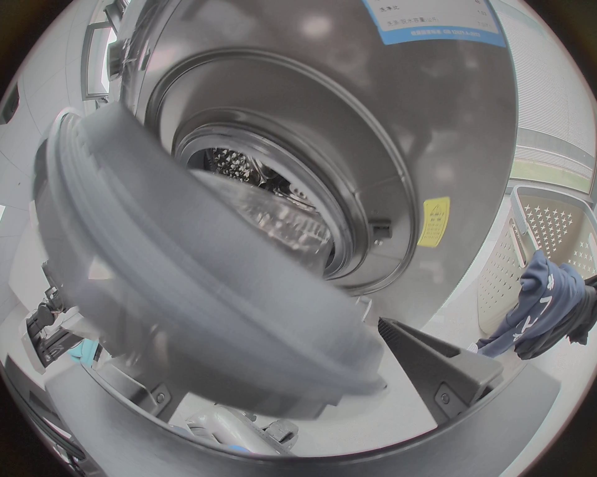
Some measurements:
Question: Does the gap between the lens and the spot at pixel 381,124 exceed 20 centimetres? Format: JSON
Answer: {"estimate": false}

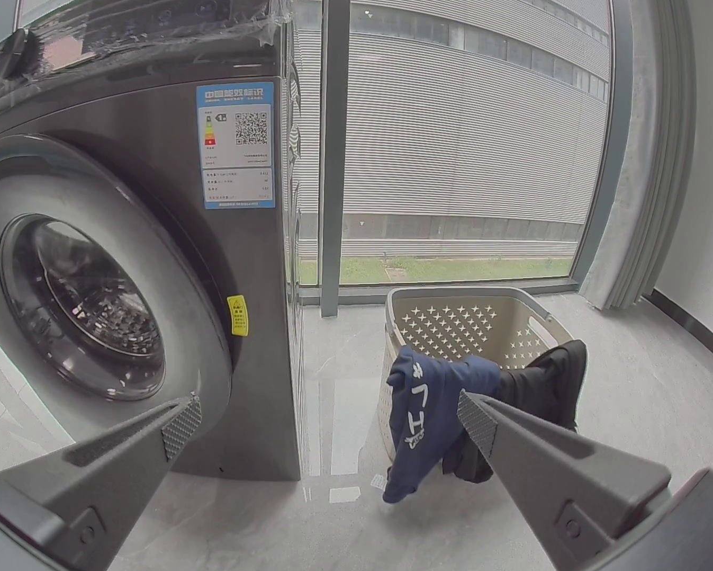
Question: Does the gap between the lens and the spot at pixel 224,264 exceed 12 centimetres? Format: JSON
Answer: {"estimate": true}

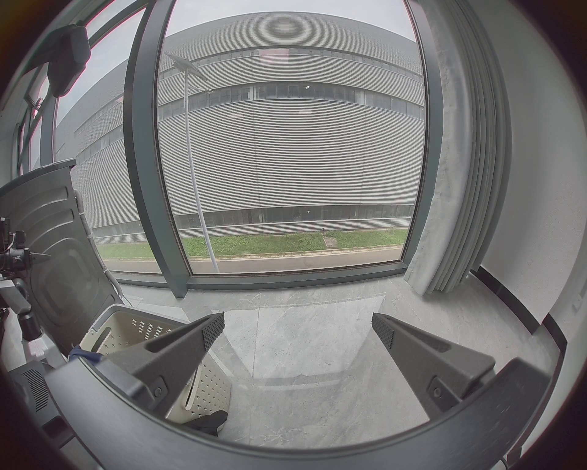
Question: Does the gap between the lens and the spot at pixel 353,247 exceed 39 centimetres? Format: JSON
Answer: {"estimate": true}

